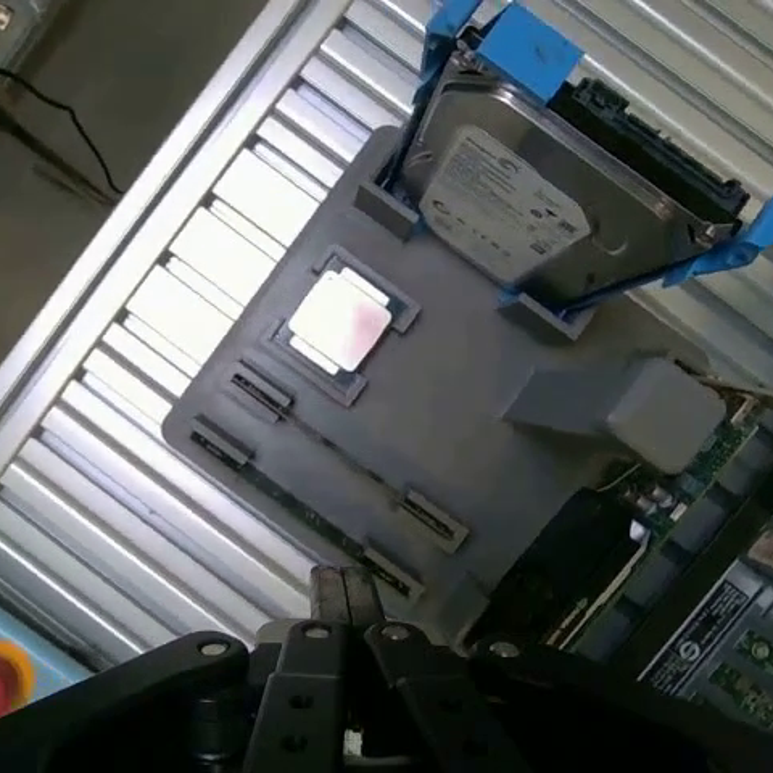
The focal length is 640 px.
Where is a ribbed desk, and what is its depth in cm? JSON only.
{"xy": [181, 305], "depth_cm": 34.7}
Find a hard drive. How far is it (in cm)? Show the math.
Pixel: (512, 194)
Edge pixels: (434, 96), (663, 268)
Apparent size = √((663 − 434)² + (268 − 96)²) = 286 px
Actual size ≈ 9.9 cm
Depth = focal length × actual size / apparent size = 640 × 9.9 / 286 = 22.2 cm
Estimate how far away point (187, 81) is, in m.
1.162
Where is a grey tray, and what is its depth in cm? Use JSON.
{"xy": [472, 425], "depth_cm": 33.5}
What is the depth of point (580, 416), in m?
0.230
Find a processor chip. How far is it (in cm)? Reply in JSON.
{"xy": [338, 321], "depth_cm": 32.3}
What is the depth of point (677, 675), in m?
0.321
